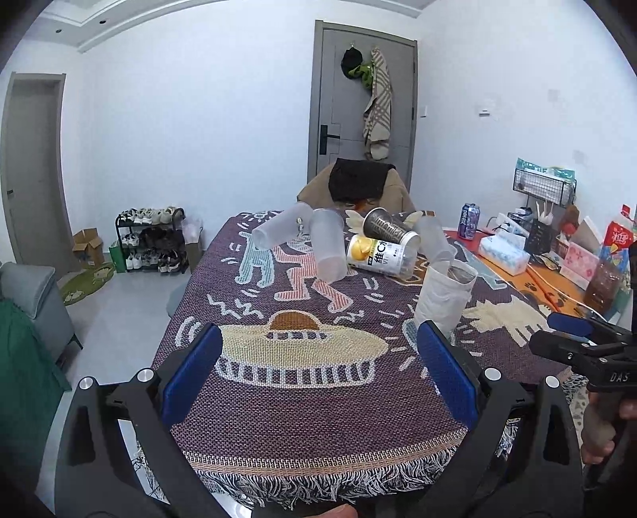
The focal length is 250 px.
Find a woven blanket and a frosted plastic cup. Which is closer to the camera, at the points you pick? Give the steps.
Woven blanket: pixel (319, 400), depth ≈ 22.5 cm
Frosted plastic cup: pixel (284, 227), depth ≈ 55.8 cm
Compare the depths: 22.5 < 55.8
Closer to the camera: woven blanket
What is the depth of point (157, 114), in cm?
140.6
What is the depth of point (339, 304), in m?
0.38
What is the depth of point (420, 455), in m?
0.16
